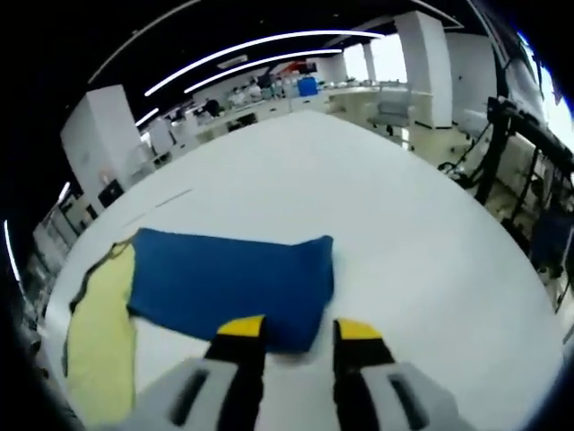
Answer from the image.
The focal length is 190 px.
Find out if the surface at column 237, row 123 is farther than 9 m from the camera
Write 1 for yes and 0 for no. 0
